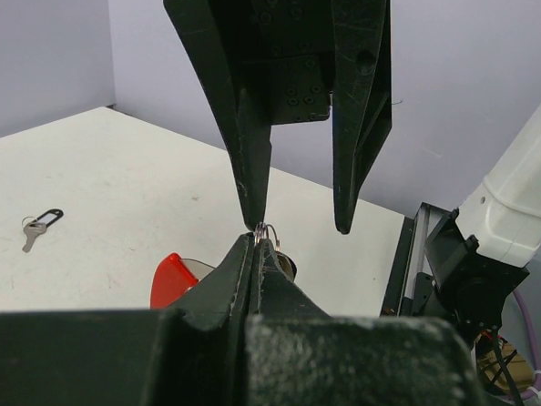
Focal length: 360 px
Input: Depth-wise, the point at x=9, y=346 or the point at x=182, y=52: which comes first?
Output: the point at x=9, y=346
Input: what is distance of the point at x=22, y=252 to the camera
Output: 42.5 cm
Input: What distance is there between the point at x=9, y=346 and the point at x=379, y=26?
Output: 15.6 cm
